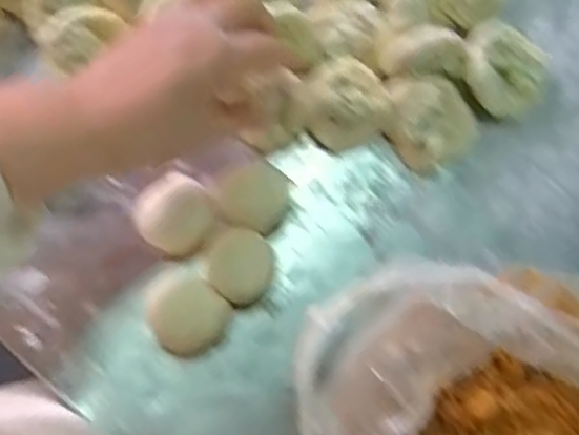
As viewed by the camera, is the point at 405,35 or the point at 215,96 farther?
the point at 405,35

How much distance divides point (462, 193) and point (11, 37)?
0.332 m

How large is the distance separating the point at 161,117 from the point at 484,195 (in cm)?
21.7

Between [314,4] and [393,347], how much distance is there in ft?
0.782

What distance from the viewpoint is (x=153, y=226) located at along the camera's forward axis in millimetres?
423

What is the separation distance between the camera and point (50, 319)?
441mm

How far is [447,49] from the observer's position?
0.432 meters

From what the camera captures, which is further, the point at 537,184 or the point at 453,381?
the point at 537,184

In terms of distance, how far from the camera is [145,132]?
13.71 inches

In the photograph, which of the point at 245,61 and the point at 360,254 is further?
the point at 360,254

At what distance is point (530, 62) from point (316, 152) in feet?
0.488

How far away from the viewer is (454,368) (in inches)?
14.62

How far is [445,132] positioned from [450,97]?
0.078ft

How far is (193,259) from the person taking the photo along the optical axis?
1.414ft

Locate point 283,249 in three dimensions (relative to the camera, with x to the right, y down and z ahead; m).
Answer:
(-0.004, 0.021, 0.447)

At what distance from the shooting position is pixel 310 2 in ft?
1.526

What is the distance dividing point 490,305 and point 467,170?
0.359 feet

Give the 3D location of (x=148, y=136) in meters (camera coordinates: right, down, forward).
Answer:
(-0.071, -0.041, 0.350)

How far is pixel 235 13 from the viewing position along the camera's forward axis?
0.378 metres

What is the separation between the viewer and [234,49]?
354mm

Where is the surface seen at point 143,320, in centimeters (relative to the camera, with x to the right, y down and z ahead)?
(-8.9, 6.3, 41.9)
